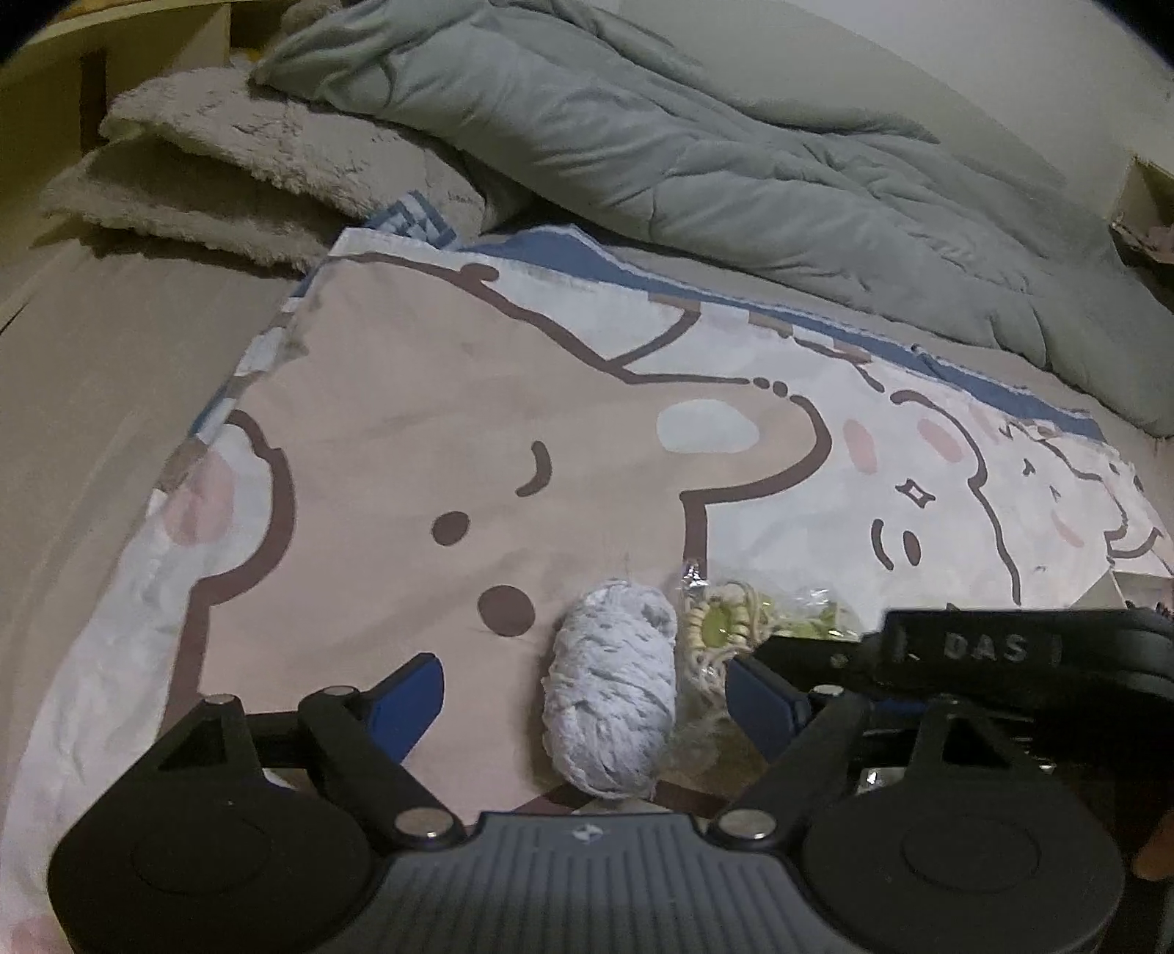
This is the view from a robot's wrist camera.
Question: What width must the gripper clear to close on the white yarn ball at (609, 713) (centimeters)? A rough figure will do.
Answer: 5 cm

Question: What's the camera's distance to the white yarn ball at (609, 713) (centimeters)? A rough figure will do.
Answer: 17 cm

